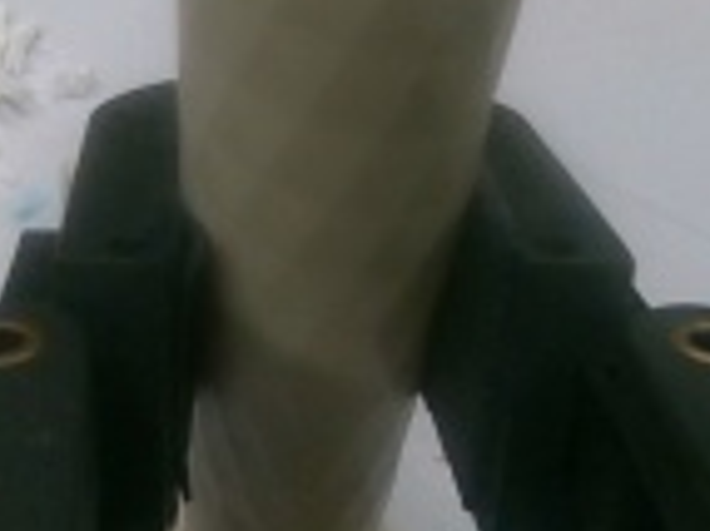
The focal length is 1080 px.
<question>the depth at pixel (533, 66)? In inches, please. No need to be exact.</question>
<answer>15 inches</answer>
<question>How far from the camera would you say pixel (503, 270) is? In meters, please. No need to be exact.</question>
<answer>0.08 meters</answer>
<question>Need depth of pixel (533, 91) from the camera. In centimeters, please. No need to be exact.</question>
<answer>36 centimeters</answer>
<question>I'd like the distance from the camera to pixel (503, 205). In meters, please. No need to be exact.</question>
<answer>0.09 meters</answer>
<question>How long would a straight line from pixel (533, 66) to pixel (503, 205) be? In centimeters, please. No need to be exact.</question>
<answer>30 centimeters</answer>
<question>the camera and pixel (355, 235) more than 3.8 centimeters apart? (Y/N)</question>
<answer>Y</answer>
